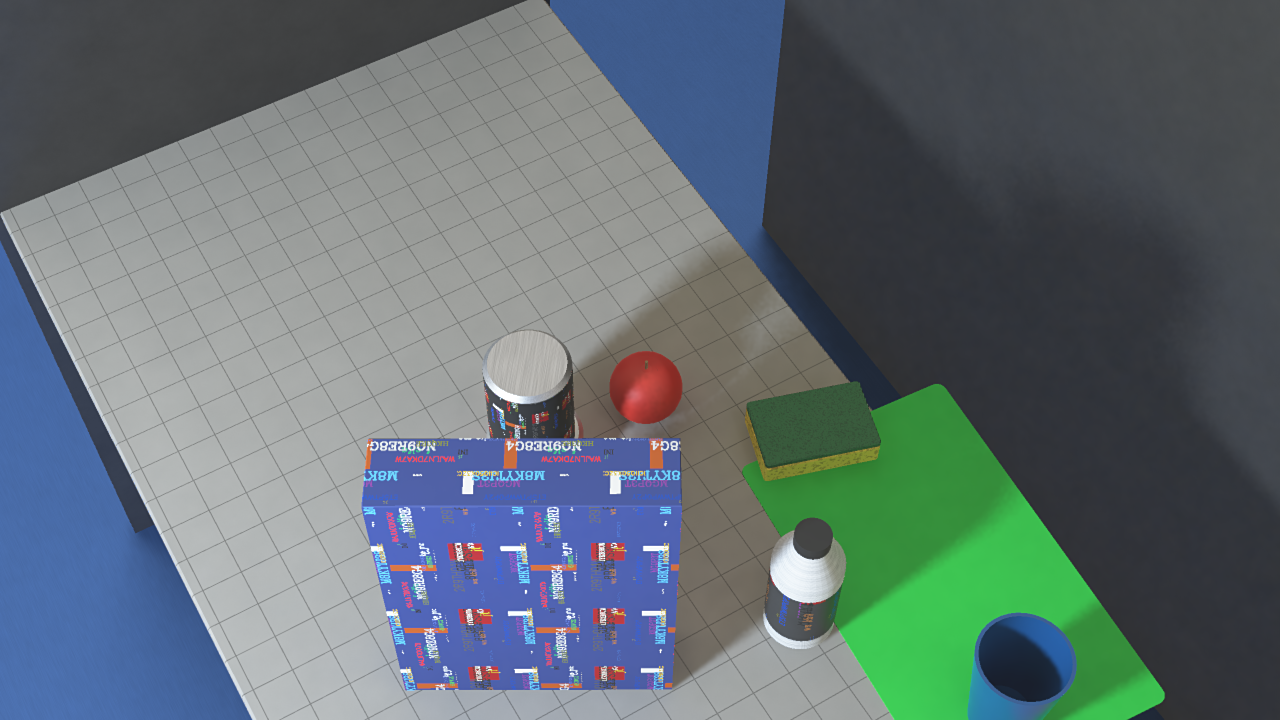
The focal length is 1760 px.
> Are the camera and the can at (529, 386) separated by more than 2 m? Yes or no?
No.
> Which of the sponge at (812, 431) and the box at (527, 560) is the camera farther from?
sponge
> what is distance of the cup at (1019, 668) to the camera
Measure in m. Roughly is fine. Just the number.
1.4
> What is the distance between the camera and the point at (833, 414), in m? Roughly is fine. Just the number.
1.6
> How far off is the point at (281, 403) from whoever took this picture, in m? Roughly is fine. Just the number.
1.6
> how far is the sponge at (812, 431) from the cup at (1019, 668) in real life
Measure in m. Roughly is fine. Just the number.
0.3
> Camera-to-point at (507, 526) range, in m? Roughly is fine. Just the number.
1.2
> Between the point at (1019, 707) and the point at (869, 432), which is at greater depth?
point at (869, 432)
